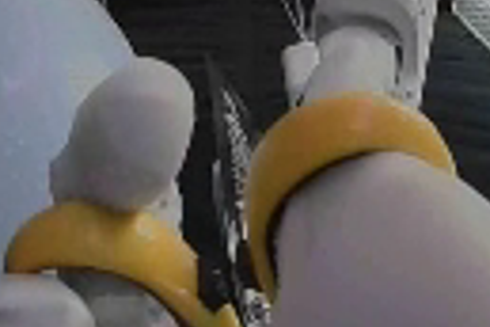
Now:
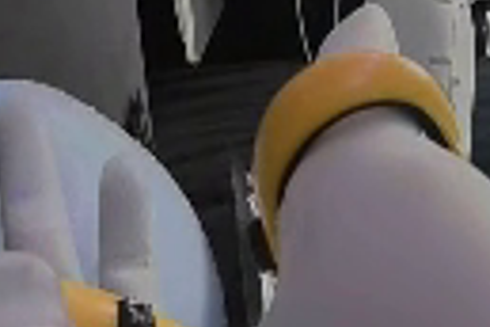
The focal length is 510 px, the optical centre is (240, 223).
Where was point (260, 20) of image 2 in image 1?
out of view
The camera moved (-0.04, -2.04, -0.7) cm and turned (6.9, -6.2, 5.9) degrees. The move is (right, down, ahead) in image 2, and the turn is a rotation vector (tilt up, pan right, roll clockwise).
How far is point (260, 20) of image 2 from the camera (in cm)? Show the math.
In image 1: out of view, so can't triangulate
Estimated depth ≈ 283.6 cm
